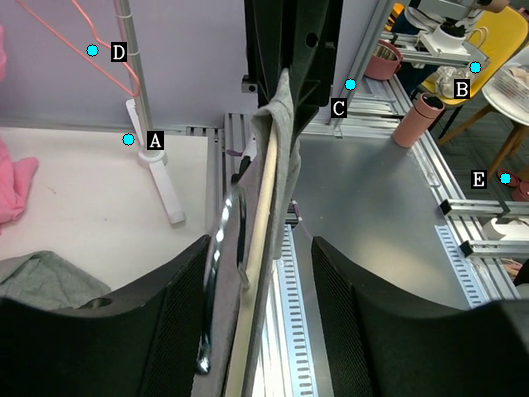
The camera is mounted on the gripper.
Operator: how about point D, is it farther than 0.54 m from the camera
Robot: Yes.
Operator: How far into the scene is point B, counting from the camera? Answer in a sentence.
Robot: Along the camera's viewing axis, point B is 1.586 m out.
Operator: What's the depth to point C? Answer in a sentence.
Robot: Looking through the camera, point C is about 0.775 m away.
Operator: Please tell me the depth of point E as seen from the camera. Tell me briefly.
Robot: The camera is separated from point E by 2.126 m.
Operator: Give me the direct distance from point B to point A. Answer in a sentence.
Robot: The direct distance between point B and point A works out to 1.688 m.
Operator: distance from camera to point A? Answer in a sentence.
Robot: The image puts point A at a depth of 0.734 m.
